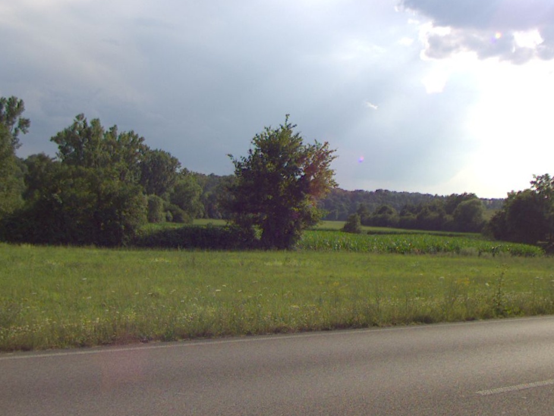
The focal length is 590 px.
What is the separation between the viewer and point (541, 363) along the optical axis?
7.41m

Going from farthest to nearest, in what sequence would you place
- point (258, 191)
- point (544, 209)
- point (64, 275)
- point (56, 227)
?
point (544, 209)
point (258, 191)
point (56, 227)
point (64, 275)

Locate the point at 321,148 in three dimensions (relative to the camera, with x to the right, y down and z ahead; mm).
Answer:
(3214, -4127, 43313)

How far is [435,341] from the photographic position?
8876mm

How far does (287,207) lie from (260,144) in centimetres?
478

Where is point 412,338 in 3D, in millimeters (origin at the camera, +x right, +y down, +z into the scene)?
(2088, 1940, 9061)

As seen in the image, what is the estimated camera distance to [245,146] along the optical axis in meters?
43.5

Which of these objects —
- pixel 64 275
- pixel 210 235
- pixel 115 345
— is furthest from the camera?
pixel 210 235

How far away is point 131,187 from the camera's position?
38.8 meters

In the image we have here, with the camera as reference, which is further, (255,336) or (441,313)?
(441,313)

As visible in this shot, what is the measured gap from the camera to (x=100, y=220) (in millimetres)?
38273

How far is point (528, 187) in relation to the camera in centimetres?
7647

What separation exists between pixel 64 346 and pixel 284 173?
35.8m

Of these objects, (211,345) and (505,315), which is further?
(505,315)

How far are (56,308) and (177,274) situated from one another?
22.7 ft

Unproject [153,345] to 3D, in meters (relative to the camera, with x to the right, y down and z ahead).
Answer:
(-1.71, 1.81, 7.88)

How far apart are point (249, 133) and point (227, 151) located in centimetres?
218

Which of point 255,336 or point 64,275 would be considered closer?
point 255,336

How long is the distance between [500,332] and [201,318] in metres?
5.00

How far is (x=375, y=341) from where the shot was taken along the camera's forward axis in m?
8.56

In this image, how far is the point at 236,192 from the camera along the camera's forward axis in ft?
140

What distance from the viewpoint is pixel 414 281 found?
1650 cm

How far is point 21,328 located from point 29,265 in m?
9.87
